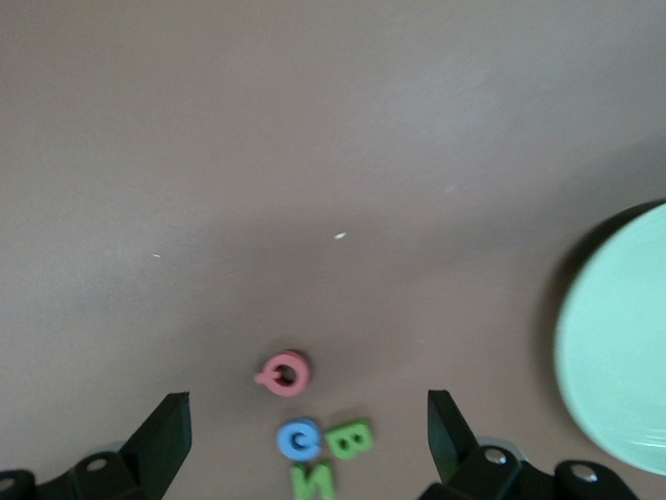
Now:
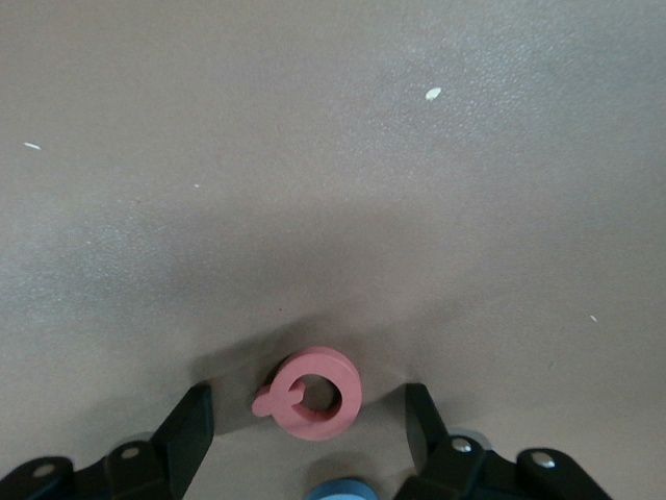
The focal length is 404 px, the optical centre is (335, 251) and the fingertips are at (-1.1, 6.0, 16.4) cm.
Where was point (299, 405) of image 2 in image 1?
[277, 378]
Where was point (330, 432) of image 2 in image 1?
[293, 392]
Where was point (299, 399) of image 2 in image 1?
[277, 376]
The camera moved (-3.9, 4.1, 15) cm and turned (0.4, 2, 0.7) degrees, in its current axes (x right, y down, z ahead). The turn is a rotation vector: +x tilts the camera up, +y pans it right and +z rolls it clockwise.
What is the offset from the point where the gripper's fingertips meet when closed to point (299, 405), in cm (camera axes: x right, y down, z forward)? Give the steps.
In image 1: (277, 378)
Lens distortion: small
Without the rotation = (277, 378) rotated by (-0.4, -2, -0.7) degrees = (264, 383)
Shift in x = 264 - 299 = -35 px
Pixels from centre = 264 - 335 = -71 px
Depth = (focal length × move right - pixels from centre × move ahead) / shift = (404 × (-3.9) - (-71) × 15) / (-35) = (-1575.6 - (-1065)) / (-35) = -510.6 / (-35) = 14.6 cm
Right of the camera = (x - centre x) × depth / focal length = (299 - 335) × 14.6 / 404 = -1.3 cm
Down from the camera = (y - centre y) × depth / focal length = (405 - 251) × 14.6 / 404 = 5.6 cm
From the fingertips = (right, down, depth) - fingertips = (-1.3, 5.6, 14.6) - (-1.1, 6.0, 16.4) = (-0.2, -0.4, -1.8) cm
Between the fingers? yes
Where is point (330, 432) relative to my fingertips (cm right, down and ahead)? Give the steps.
In image 1: (293, 392)
Lens distortion: small
Without the rotation = (293, 392) rotated by (-0.4, -2, -0.7) degrees = (280, 396)
Shift in x = 280 - 330 = -50 px
Pixels from centre = 280 - 335 = -55 px
Depth = (focal length × move right - pixels from centre × move ahead) / shift = (404 × (-3.9) - (-55) × 15) / (-50) = (-1575.6 - (-825)) / (-50) = -750.6 / (-50) = 15.0 cm
Right of the camera = (x - centre x) × depth / focal length = (330 - 335) × 15.0 / 404 = -0.2 cm
Down from the camera = (y - centre y) × depth / focal length = (432 - 251) × 15.0 / 404 = 6.7 cm
From the fingertips = (right, down, depth) - fingertips = (-0.2, 6.7, 15.0) - (-1.1, 6.0, 16.4) = (0.9, 0.7, -1.4) cm
Between the fingers? yes
